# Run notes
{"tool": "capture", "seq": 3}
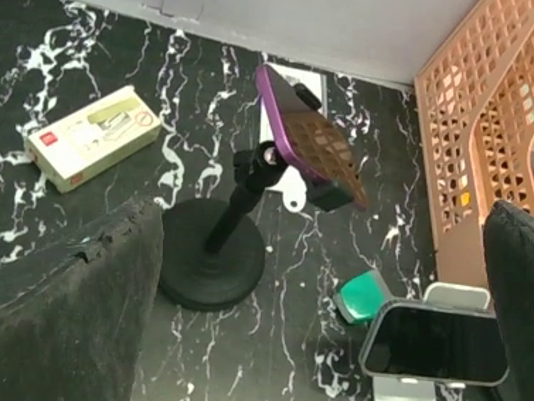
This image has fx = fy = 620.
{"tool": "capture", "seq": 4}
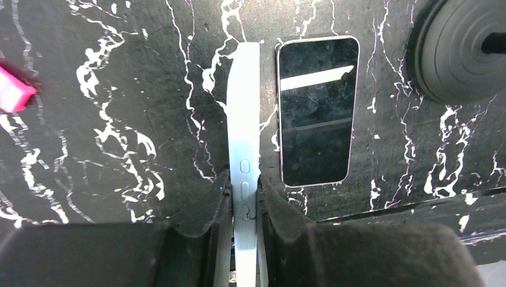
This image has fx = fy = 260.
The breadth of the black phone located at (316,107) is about 70 millimeters.
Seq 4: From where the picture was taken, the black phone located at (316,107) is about 241 millimeters away.
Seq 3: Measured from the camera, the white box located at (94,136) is 570 millimeters away.
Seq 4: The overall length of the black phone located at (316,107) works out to 144 millimeters.
